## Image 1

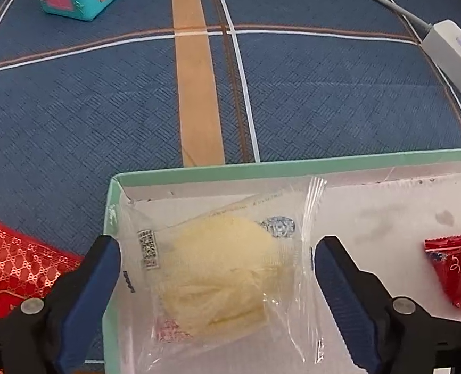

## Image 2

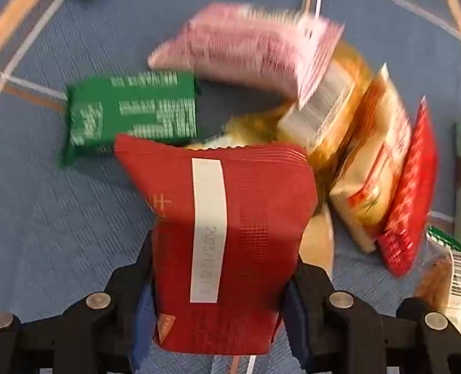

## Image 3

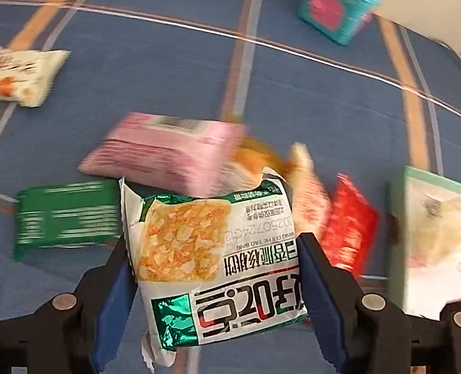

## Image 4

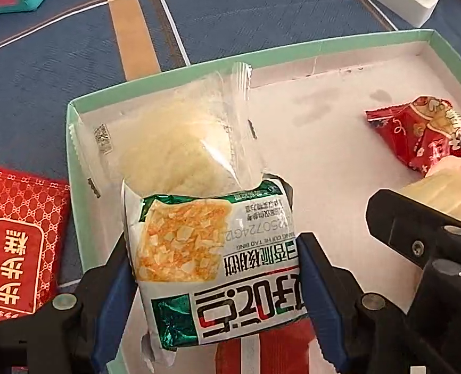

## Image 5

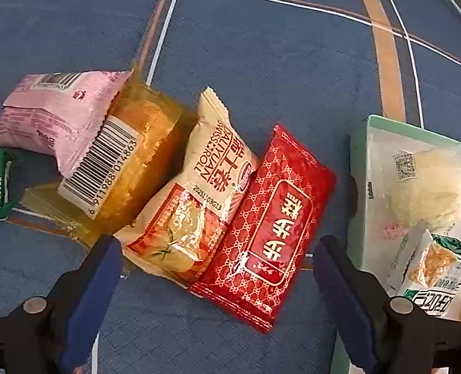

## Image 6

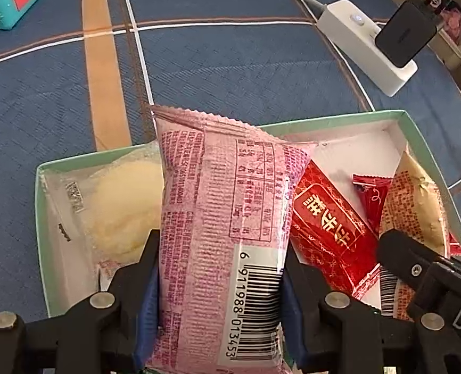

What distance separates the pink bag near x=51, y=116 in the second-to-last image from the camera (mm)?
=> Roughly 145mm.
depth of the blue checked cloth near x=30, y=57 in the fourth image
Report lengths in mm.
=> 220mm or so.
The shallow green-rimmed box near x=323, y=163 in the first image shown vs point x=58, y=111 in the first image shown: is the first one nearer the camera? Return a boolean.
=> true
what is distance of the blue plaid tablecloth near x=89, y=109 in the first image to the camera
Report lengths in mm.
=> Around 206mm.
